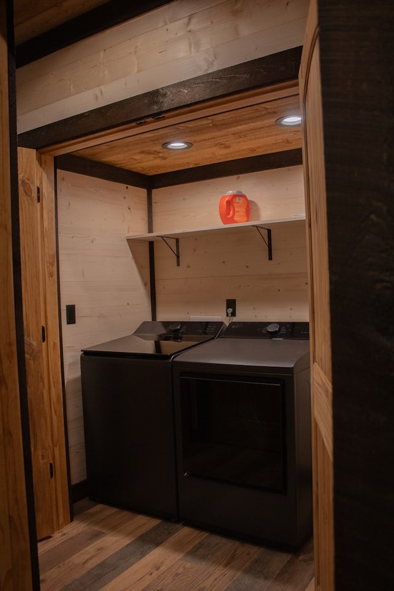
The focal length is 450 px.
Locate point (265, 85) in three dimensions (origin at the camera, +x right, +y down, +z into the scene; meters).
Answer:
(0.24, -0.74, 1.59)

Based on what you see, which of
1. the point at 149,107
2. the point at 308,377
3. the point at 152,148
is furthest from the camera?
the point at 152,148

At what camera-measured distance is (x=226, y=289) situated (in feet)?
10.1

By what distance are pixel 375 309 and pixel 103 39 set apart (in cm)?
194

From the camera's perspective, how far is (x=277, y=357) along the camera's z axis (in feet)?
7.17

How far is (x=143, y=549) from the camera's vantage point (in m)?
2.19

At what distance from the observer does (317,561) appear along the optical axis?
1.22 meters

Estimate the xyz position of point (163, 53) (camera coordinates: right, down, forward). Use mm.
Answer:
(-136, -982, 1834)

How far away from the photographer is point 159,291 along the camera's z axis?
11.1ft

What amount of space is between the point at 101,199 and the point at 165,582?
219cm

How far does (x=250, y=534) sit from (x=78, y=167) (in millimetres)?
2269

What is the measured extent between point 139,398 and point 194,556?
806 mm

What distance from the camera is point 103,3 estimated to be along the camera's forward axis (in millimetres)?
1973

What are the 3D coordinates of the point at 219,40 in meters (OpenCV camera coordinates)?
(0.08, -0.96, 1.69)

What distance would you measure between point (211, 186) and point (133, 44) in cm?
130

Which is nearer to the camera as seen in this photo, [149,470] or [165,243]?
[149,470]

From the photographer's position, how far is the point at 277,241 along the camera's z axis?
2.89 m

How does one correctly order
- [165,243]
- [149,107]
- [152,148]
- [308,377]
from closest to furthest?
1. [149,107]
2. [308,377]
3. [152,148]
4. [165,243]

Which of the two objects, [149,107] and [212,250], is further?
[212,250]

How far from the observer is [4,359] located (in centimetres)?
109

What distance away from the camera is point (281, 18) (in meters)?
1.56

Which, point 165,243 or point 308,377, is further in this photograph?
point 165,243

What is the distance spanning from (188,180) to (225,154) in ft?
1.35
